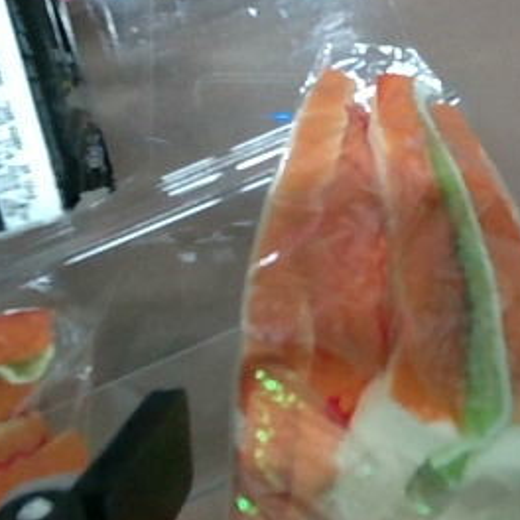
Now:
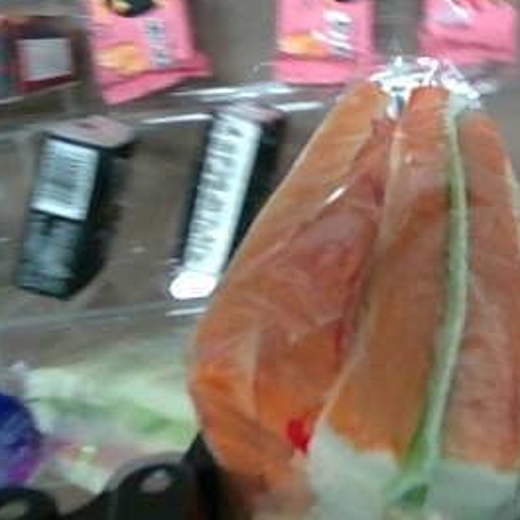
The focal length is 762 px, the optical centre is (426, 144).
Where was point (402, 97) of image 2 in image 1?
moved
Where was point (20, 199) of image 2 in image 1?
out of view
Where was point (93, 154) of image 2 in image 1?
out of view
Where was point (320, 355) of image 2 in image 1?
moved
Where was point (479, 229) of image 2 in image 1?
moved
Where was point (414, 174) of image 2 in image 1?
moved
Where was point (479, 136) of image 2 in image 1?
moved
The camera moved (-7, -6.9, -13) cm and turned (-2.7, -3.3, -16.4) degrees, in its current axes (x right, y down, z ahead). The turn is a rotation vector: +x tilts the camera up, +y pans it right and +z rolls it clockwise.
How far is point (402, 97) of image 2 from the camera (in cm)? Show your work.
Same point in image 1: it moved, so can't triangulate
Depth ≈ 19.4 cm
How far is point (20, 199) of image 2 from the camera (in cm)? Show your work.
Same point in image 1: out of view, so can't triangulate
Depth ≈ 45.2 cm
